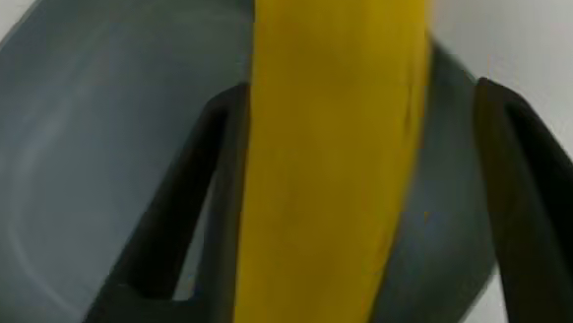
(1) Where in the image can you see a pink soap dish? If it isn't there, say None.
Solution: None
